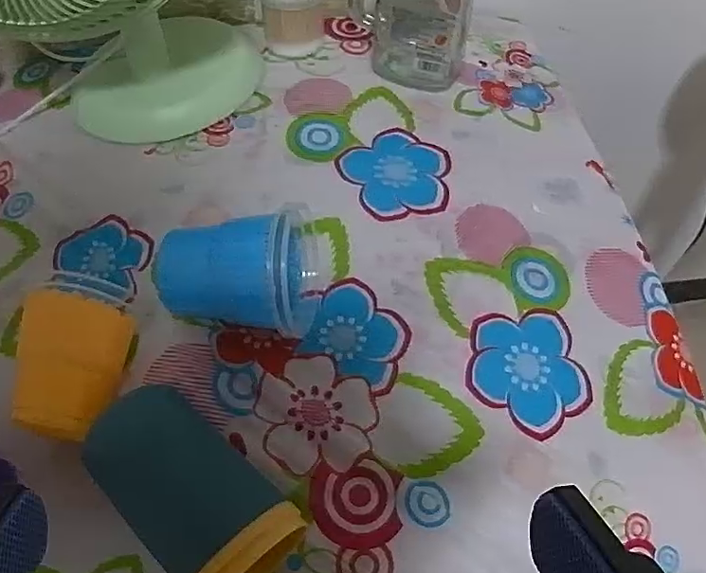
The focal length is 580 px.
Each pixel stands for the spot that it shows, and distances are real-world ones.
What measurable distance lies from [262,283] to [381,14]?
27.3cm

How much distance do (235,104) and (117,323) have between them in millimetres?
242

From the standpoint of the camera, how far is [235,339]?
0.346 metres

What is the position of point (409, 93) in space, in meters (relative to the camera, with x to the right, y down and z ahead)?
(0.051, -0.167, 0.485)

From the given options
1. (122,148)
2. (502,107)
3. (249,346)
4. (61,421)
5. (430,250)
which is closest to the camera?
(61,421)

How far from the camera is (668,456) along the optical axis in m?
0.313

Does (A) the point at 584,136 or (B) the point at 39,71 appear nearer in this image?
(A) the point at 584,136

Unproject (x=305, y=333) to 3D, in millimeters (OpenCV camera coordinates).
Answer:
(-28, 28, 347)

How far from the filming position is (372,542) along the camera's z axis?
284 mm

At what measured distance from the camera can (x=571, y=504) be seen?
3.97 inches

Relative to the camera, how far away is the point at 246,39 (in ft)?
1.631

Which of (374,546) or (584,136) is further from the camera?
(584,136)

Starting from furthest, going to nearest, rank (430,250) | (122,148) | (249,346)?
(122,148) > (430,250) > (249,346)

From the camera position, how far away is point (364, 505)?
0.967 feet

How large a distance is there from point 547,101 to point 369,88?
6.35 inches

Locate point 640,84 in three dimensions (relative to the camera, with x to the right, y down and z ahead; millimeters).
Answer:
(390, -272, 684)

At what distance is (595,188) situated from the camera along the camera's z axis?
43.2cm

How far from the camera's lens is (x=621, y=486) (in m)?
0.302

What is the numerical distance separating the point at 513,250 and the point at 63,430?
304 mm

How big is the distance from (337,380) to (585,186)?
255 mm

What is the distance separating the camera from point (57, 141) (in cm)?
44.7

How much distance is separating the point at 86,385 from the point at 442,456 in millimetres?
196

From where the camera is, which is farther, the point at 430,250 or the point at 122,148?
the point at 122,148
